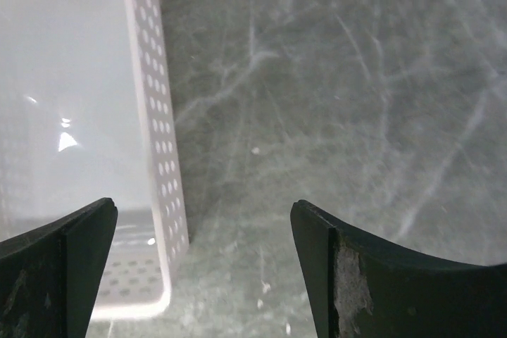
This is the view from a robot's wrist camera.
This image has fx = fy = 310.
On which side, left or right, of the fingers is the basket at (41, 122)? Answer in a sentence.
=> For alignment with the basket at (41, 122), the direction of travel is left.
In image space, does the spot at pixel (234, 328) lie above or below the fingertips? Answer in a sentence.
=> The spot at pixel (234, 328) appears below the fingertips in the frame.
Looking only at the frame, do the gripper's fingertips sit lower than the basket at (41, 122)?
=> Yes.
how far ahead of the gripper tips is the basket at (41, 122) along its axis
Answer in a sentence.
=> Measured along the approach axis, the fingertips are short of the basket at (41, 122) by 12.9 centimeters.
